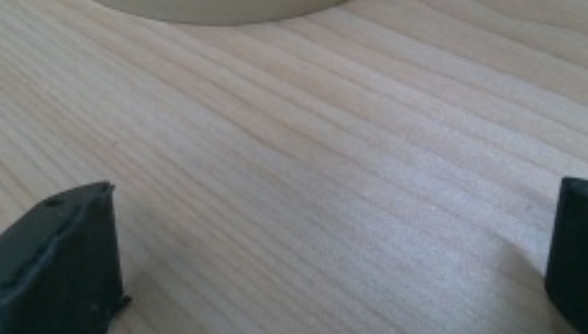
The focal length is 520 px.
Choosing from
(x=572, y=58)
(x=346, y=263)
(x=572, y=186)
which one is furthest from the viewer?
(x=572, y=58)

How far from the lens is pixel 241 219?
0.353 ft

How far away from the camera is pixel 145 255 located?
0.104 meters

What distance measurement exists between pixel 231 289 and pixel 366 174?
0.123 feet

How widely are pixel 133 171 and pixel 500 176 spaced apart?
0.079 meters

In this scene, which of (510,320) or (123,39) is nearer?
(510,320)

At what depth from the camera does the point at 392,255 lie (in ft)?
0.341

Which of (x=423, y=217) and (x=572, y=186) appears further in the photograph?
(x=423, y=217)

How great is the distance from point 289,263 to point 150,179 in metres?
0.035

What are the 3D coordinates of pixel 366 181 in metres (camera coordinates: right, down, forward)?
(0.015, 0.003, 0.112)

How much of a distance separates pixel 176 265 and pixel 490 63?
0.288 ft

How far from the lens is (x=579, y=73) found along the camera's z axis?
12.6 centimetres

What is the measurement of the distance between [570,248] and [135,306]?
77mm

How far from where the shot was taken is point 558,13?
0.136m

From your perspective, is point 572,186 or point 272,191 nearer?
point 572,186

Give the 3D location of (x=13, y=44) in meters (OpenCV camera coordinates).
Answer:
(-0.070, -0.031, 0.130)

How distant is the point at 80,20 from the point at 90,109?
2.9 centimetres

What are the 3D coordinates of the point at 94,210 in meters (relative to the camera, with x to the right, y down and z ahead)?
(-0.028, 0.006, 0.073)

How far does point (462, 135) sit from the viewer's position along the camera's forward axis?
0.118 metres

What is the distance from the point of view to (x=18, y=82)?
12.4 cm

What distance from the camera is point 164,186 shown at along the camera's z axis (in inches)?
4.37

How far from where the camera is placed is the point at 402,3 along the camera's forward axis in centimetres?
13.7

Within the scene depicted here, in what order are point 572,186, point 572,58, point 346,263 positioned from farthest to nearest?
point 572,58, point 346,263, point 572,186
